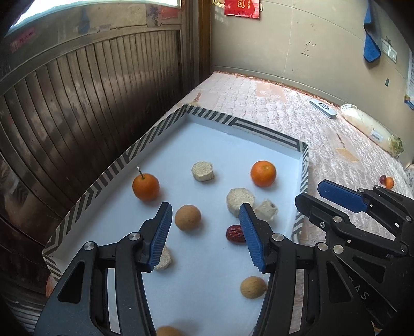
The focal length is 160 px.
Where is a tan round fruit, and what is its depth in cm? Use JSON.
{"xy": [187, 217], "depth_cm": 15.0}
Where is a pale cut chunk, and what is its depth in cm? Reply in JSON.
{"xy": [266, 210], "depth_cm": 14.9}
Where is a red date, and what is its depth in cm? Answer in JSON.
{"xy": [235, 234], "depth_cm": 14.5}
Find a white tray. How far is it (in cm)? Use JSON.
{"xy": [233, 152], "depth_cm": 24.1}
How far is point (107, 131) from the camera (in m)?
0.30
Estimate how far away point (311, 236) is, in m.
0.15
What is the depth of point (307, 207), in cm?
10.9
